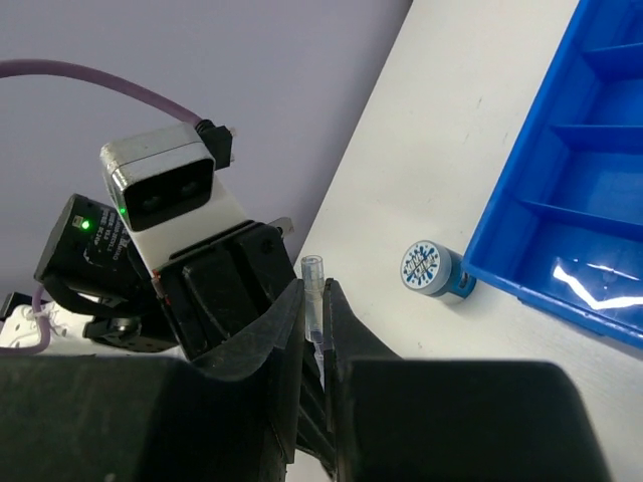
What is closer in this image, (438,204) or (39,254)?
(438,204)

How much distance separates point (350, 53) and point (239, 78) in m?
0.25

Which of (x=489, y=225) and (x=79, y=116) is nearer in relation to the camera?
(x=489, y=225)

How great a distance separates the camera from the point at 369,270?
65.0cm

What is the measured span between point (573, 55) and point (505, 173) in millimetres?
136

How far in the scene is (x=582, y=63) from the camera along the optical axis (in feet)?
1.32

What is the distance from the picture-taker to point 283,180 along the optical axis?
83.6 cm

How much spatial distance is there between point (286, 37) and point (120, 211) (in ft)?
2.28

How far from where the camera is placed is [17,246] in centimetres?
64.3

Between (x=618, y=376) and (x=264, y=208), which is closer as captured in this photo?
(x=618, y=376)

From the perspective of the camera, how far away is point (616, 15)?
408mm

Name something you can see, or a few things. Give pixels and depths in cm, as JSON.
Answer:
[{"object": "tape roll", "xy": [434, 269], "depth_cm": 45.3}]

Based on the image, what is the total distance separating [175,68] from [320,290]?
2.265 feet

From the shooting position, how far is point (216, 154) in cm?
19.0

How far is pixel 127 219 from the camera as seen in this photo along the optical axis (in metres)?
0.18

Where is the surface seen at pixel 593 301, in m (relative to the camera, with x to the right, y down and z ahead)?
(0.251, 0.061, 0.372)

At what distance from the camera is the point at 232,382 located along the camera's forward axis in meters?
0.04

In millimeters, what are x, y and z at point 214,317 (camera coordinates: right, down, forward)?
(-53, 36, 180)
